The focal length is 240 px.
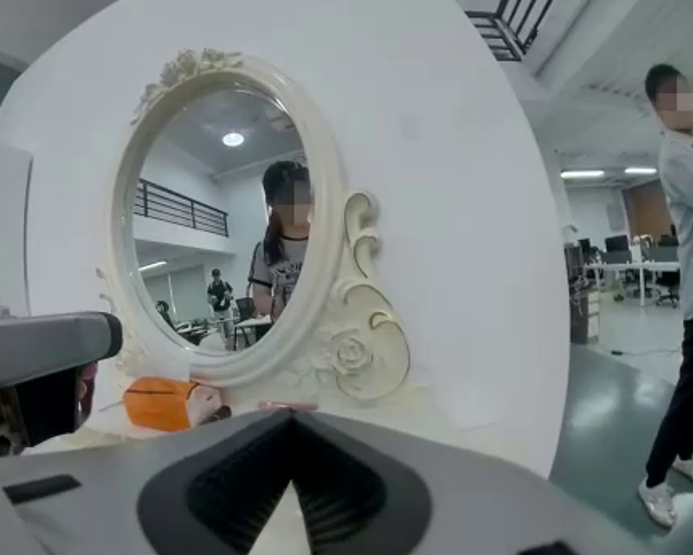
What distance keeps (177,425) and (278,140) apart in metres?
0.497

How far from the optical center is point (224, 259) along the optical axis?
1.307 feet

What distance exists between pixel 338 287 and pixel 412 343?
0.152 meters

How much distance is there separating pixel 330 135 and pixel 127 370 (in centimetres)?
55.8

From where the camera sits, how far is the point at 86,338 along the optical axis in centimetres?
7.3

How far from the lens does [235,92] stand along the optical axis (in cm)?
37.4

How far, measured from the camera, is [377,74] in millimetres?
365

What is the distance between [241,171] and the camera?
0.392 metres

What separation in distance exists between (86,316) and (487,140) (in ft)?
1.715

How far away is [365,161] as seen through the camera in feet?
1.186

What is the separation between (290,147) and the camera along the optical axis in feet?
1.239

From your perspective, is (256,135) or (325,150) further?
(256,135)

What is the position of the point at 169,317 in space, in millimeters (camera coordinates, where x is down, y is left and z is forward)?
(81, 352, 402)

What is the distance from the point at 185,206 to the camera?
40.2 centimetres

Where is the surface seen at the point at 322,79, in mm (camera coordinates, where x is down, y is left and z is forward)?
(-350, 28, 364)

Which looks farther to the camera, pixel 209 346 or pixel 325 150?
pixel 209 346

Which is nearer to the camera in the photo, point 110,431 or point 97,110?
point 110,431

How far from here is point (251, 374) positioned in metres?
0.352

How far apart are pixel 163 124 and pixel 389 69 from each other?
1.568 feet

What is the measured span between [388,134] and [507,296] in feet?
1.027

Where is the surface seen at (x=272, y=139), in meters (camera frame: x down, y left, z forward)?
(-0.246, 0.122, 0.382)
